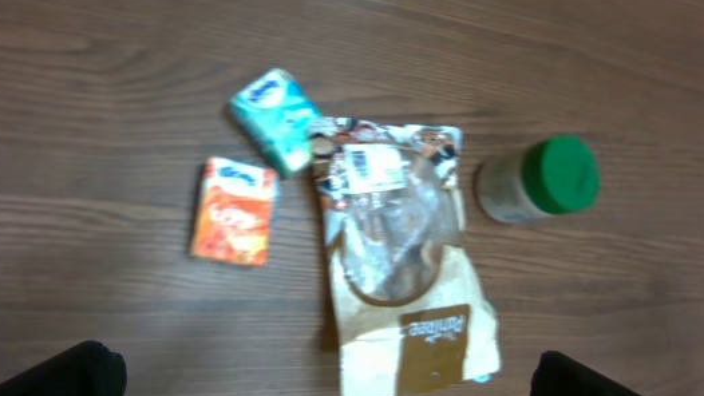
- the green-lidded jar near (x=540, y=182) depth from viewpoint: 0.368 m.
- measured depth of the teal packet near (x=276, y=118): 0.335 m.
- sensor-to-orange packet near (x=233, y=210) distance: 0.307 m.
- the orange packet near (x=233, y=210) distance from the teal packet near (x=276, y=118): 0.080 m.
- closest between point (x=221, y=113) and point (x=118, y=347): Point (x=118, y=347).
- distance camera to point (x=554, y=19): 0.536 m.
- point (x=323, y=127) camera range: 0.351 m.
